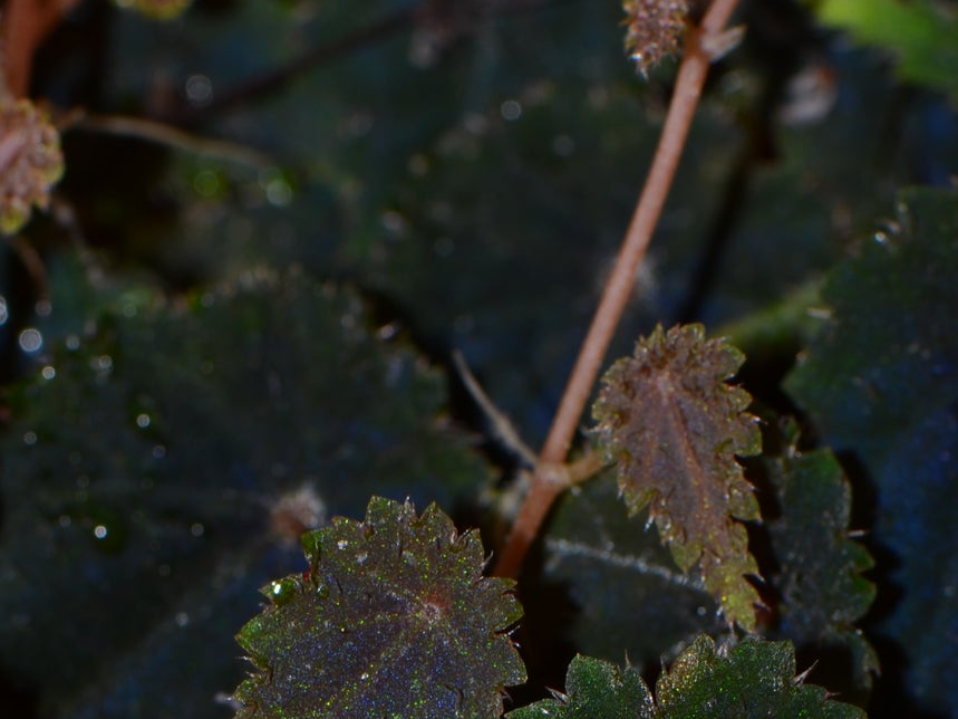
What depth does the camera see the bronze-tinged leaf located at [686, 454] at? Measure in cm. 15.6
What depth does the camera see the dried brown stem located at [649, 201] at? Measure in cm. 15.9
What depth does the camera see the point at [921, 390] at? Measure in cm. 17.3
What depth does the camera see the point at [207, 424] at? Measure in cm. 18.3
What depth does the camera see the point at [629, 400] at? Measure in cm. 15.7
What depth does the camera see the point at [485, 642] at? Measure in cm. 15.4
